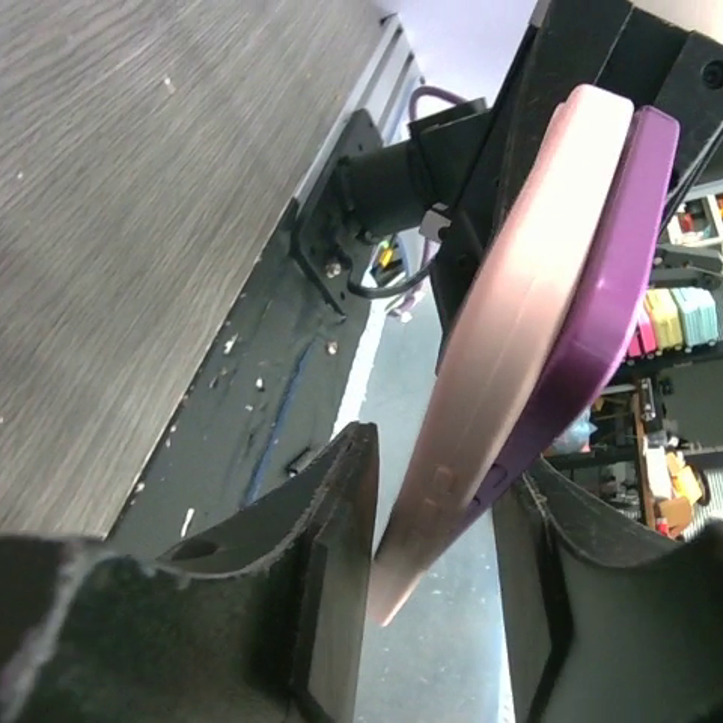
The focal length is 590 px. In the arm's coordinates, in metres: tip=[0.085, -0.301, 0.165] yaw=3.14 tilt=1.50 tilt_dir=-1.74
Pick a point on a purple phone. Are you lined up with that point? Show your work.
Purple phone: pixel (597, 332)
Spot straight below the gripper: (34, 507)
Error right in the picture ~ -0.062 m (measured parallel to the ground, though from here the point appears right of the landing spot)
Error up in the picture ~ -0.018 m (measured parallel to the ground, though from here the point appears above the landing spot)
Picture right, in the arm's axes = (cos(yaw), sin(yaw)) = (cos(3.14), sin(3.14)) = (-1.000, 0.002)
Picture up, in the arm's axes = (-sin(yaw), cos(yaw)) = (-0.002, -1.000)
Move = error right * picture right + error up * picture up = -0.062 * (-1.000, 0.002) + (-0.018) * (-0.002, -1.000) = (0.062, 0.018) m
Target = tip + move = (0.085, -0.301) + (0.062, 0.018) = (0.147, -0.283) m
Length of the move = sqrt(0.062**2 + 0.018**2) = 0.065 m
Lined up (within 0.02 m)? 0.065 >= 0.02, so no
